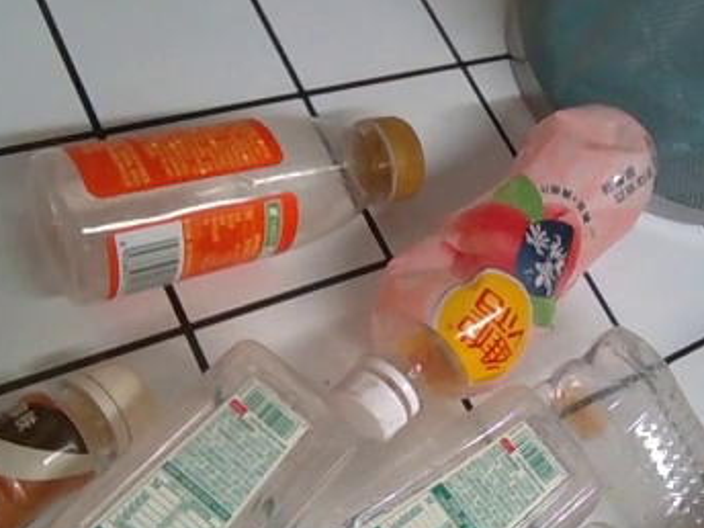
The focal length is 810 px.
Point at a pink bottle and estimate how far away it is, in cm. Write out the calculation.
Location: (465, 301)
Endpoints: (445, 221), (549, 325)
Apparent size = sqrt((549 - 445)**2 + (325 - 221)**2) = 147 px
Real size ~ 6.2 cm
Depth = focal length * real size / apparent size = 810 * 6.2 / 147 = 34.2 cm
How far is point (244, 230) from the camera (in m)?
0.311
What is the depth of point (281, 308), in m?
0.353
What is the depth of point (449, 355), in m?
0.315
